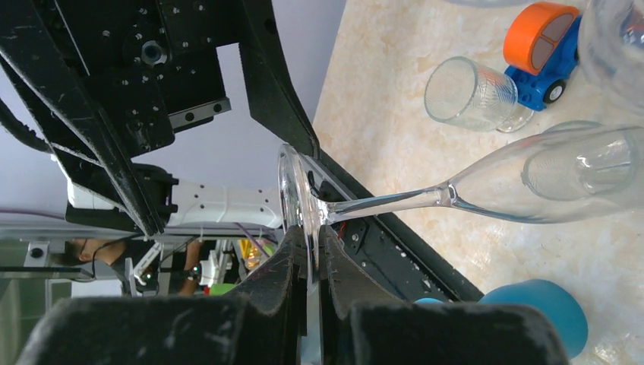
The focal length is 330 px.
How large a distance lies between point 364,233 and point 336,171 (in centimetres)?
18.0

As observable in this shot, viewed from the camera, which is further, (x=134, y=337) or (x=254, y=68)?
(x=254, y=68)

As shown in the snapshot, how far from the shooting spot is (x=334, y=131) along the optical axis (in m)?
0.760

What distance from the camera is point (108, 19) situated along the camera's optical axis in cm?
16.7

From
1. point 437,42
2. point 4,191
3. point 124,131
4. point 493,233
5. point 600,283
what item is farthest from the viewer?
point 4,191

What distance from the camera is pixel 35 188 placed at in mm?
722

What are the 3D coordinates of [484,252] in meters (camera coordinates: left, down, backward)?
(-0.206, 0.085, -0.414)

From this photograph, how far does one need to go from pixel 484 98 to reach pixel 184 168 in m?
0.728

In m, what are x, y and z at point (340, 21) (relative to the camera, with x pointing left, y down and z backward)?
(-0.046, -0.410, -0.824)

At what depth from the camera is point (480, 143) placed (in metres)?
0.430

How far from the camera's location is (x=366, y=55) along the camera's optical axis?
0.667 meters

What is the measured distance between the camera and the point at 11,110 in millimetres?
632

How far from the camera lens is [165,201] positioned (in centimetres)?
49.7

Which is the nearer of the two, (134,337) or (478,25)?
(134,337)

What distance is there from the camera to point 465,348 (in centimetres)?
3.1

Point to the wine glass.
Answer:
(531,179)

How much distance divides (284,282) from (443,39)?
0.519m

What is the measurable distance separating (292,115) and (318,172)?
62.6cm
